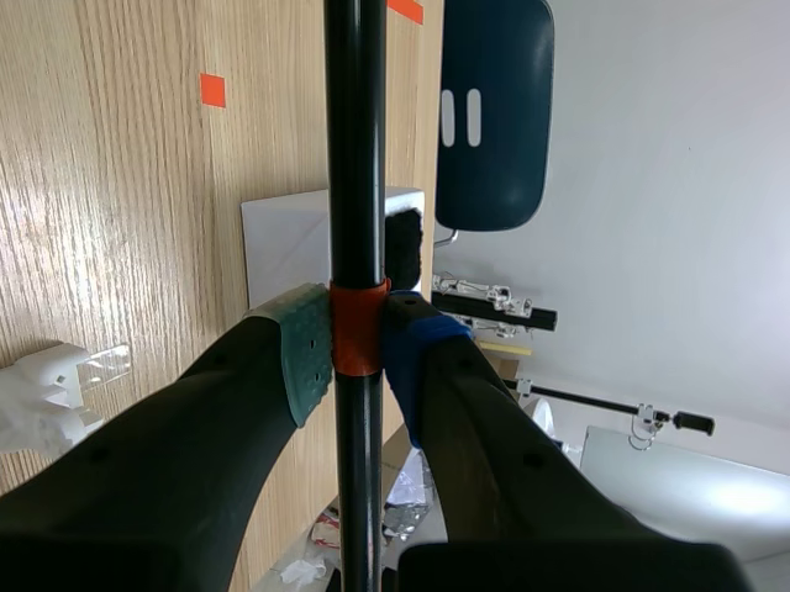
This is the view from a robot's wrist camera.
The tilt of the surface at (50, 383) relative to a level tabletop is 35°.
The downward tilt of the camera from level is 26°.
